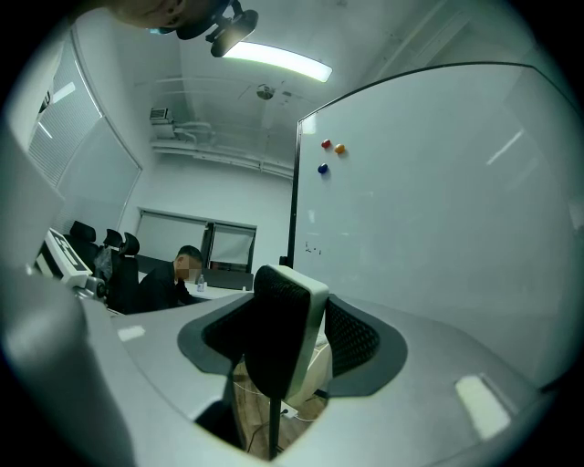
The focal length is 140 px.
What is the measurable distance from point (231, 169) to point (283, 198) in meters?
1.074

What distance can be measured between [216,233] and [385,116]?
7.895 feet

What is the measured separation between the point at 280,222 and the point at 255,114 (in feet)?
6.173

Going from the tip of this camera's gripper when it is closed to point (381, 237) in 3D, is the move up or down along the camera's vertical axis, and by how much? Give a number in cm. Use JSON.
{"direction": "up", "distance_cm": 4.0}

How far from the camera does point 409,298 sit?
164mm

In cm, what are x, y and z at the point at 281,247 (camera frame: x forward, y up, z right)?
(227.2, -28.8, -18.1)

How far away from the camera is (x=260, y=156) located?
2085 mm

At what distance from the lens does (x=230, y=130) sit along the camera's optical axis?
2027 millimetres

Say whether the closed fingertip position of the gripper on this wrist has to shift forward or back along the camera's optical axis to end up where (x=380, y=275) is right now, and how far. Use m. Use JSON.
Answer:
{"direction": "forward", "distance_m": 0.099}

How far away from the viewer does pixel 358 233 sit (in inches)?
9.92

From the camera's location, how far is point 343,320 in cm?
6.3

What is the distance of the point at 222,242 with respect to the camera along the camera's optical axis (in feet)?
6.983

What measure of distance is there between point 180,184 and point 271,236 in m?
1.800

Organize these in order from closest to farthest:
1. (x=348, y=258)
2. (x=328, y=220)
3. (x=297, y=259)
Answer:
(x=348, y=258)
(x=328, y=220)
(x=297, y=259)

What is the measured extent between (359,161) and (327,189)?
0.102m

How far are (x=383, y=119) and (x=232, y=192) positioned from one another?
7.515ft

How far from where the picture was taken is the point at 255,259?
2.095 metres

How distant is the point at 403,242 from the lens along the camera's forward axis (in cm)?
19.3

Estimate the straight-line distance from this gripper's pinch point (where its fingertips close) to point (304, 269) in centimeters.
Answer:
21.4

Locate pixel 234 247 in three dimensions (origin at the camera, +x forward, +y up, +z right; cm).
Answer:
(218.1, -28.8, -96.7)

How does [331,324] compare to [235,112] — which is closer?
[331,324]

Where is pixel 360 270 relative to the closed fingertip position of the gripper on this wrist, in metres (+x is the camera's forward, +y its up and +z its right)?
(0.124, -0.020, 0.131)

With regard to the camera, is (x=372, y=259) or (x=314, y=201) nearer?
(x=372, y=259)

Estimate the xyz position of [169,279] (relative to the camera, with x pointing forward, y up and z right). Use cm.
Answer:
(74.9, -34.6, -86.3)

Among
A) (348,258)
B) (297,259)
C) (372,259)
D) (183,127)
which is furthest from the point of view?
(183,127)

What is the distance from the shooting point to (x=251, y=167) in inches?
85.88

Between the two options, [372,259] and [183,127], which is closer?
[372,259]
